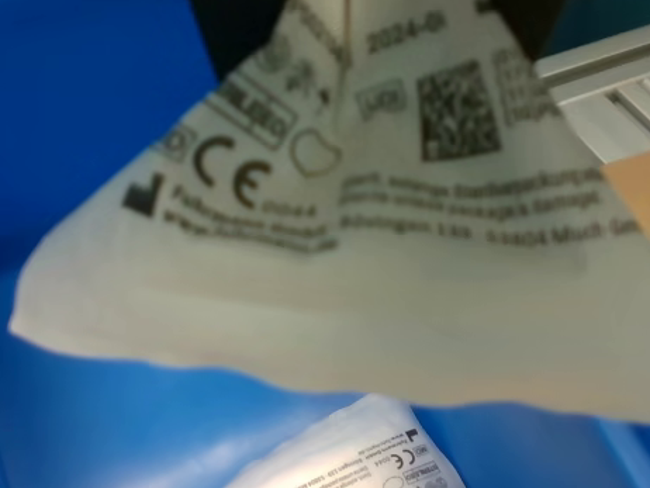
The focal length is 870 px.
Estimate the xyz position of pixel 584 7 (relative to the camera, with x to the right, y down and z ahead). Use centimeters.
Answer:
(17.2, -15.7, 57.4)

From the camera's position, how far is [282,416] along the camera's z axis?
29.3 centimetres

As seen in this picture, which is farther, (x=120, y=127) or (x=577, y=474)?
(x=120, y=127)

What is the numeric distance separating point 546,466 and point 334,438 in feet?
0.255

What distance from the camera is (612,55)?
46.3cm

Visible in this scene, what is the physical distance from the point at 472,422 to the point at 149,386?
0.112m

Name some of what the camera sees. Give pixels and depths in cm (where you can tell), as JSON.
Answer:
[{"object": "cotton packet", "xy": [372, 241]}, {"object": "open blue bin", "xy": [7, 156], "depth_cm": 28.1}]

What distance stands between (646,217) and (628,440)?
8.75 inches

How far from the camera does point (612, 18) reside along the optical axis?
1.948 ft

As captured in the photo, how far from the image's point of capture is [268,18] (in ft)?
0.321

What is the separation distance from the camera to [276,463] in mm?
269

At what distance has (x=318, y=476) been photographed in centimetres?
26.5

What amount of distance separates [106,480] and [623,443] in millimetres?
163

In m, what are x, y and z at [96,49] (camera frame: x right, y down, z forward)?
(-0.069, -0.059, 0.262)

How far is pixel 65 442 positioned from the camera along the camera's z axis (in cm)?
28.4

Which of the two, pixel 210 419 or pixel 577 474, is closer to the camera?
pixel 577 474

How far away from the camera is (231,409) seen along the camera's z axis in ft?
0.962
